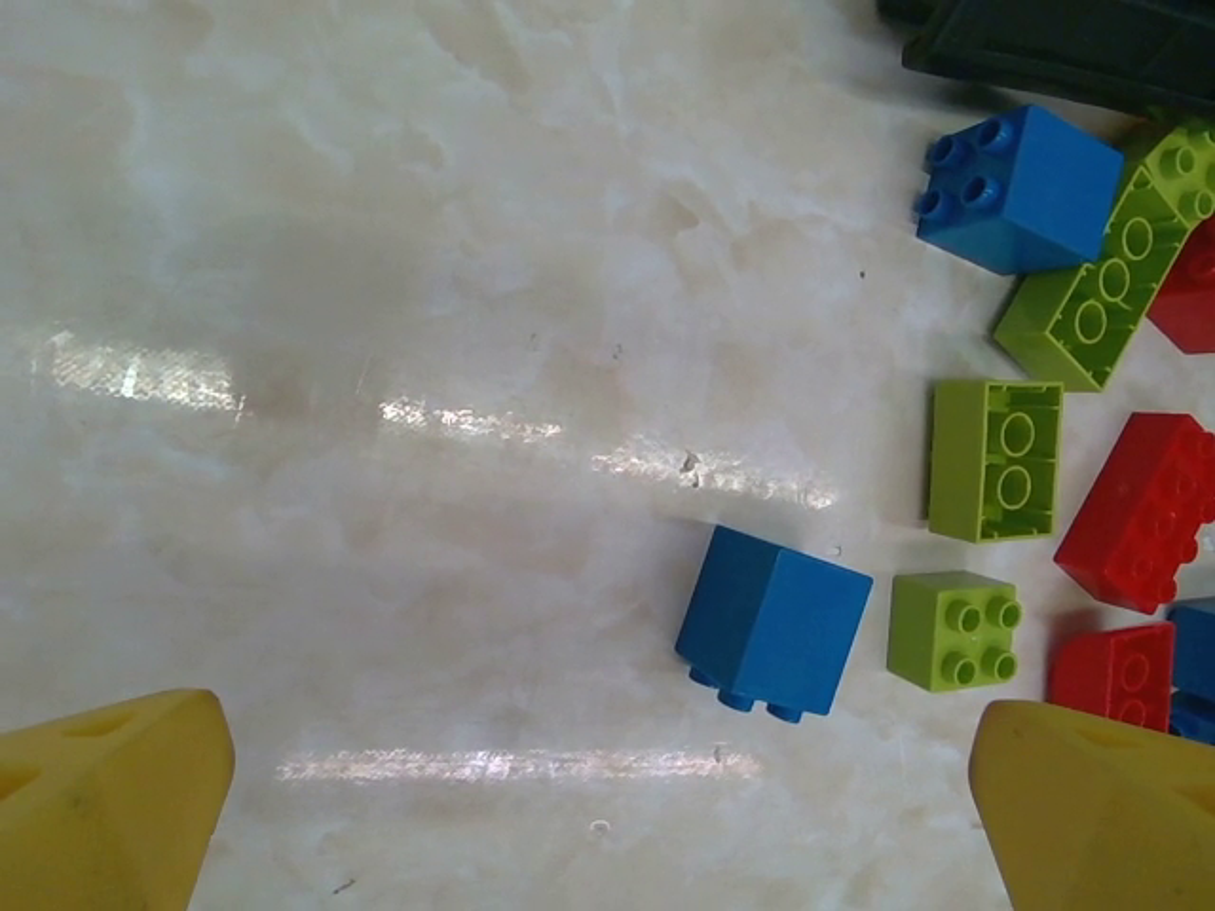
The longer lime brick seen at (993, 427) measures 3.7 cm across.
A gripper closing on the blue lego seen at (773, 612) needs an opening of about 4.4 cm.
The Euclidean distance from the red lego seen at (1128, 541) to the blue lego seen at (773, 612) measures 14.7 cm.
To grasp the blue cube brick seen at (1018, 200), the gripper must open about 5.2 cm.
